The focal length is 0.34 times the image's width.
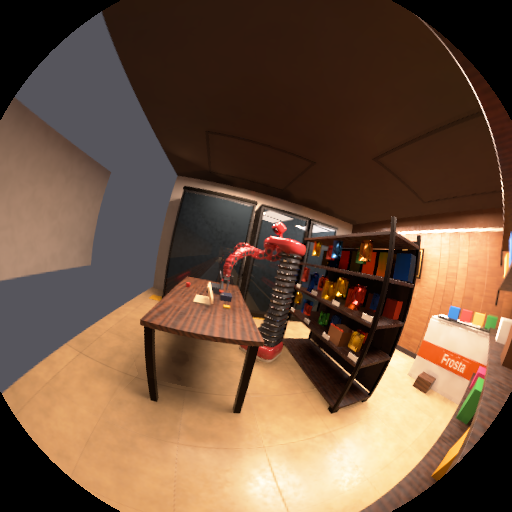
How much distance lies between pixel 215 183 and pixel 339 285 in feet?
12.035

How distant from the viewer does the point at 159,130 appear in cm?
189.2

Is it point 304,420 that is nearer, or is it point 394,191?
point 304,420

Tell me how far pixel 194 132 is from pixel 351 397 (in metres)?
3.850

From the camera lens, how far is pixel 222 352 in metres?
2.009

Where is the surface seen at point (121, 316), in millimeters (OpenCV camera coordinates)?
(-2051, 923, 1994)

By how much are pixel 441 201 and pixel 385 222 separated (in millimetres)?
1903

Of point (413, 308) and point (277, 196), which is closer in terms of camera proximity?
point (413, 308)

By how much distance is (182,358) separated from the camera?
1639 millimetres

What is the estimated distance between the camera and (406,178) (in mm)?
1715

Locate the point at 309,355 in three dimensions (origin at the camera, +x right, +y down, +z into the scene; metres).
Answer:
(0.758, 1.410, 2.117)

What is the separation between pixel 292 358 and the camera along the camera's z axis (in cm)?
215.0

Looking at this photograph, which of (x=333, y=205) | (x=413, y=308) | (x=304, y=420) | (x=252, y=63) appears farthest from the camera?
(x=333, y=205)

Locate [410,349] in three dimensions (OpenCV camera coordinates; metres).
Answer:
(3.088, 1.869, 2.142)

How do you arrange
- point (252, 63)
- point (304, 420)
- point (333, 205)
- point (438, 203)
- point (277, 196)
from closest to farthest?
1. point (252, 63)
2. point (304, 420)
3. point (438, 203)
4. point (333, 205)
5. point (277, 196)

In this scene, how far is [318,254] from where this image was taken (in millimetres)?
2338

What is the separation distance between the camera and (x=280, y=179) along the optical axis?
321.0 centimetres

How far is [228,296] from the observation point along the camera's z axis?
1.744 metres

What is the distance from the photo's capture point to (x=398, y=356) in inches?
84.07

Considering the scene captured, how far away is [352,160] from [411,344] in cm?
357.1

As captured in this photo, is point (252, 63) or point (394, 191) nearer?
point (252, 63)

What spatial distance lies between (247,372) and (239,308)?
2.182 feet

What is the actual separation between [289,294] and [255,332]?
101.6 centimetres
